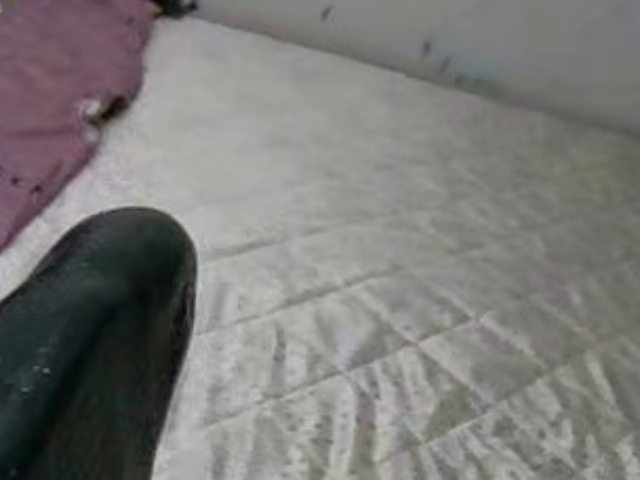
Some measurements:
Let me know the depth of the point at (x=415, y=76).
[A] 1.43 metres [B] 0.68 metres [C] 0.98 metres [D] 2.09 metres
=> A
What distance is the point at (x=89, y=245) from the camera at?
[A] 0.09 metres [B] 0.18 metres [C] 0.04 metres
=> A
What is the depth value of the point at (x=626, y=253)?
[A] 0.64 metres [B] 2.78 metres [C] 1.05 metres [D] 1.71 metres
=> C
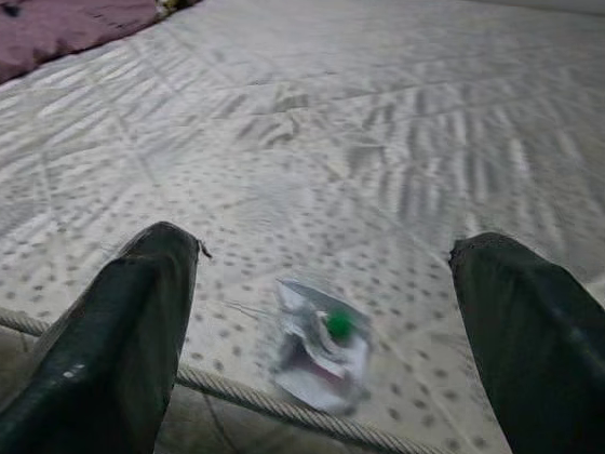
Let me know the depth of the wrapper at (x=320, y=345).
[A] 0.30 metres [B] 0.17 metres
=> A
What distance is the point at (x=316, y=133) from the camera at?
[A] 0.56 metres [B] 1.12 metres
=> A
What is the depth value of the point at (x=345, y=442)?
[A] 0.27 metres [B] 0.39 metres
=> A
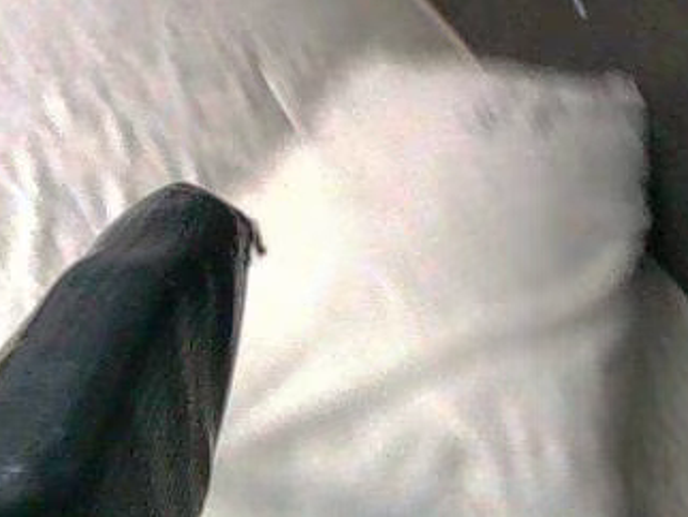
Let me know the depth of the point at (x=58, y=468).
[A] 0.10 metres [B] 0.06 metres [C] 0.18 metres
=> B
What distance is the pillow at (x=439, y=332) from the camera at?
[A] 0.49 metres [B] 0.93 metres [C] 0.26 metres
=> A
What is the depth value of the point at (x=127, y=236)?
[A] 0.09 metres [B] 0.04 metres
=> A
